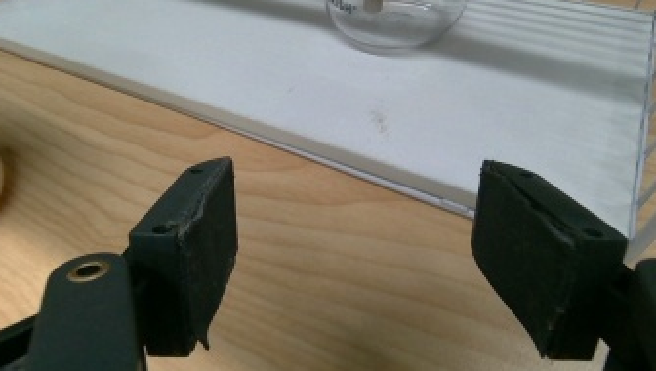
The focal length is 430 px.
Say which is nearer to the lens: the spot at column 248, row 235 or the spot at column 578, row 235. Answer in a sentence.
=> The nearer one is the spot at column 578, row 235.
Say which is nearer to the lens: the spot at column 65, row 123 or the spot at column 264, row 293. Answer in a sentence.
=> The nearer one is the spot at column 264, row 293.
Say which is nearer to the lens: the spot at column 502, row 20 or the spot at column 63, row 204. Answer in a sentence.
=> The nearer one is the spot at column 63, row 204.
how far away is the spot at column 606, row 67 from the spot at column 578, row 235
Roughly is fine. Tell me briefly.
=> roughly 162 millimeters
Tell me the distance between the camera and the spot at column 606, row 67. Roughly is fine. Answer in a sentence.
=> I'd say 192 millimeters.
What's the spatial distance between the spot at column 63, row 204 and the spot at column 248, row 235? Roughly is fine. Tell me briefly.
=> Looks like 89 millimeters.
